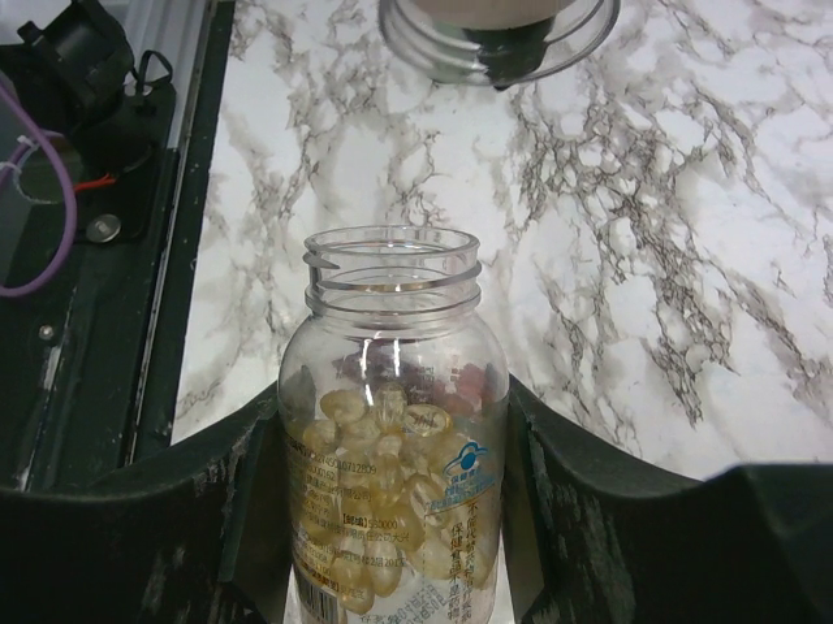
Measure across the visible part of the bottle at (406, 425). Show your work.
True size ~ 4.5 cm
Opposite edges: (284, 425), (505, 425)
Size in the image = 505 - 284 = 221 px
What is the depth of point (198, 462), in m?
0.083
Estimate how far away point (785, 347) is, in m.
0.385
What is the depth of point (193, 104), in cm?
52.9
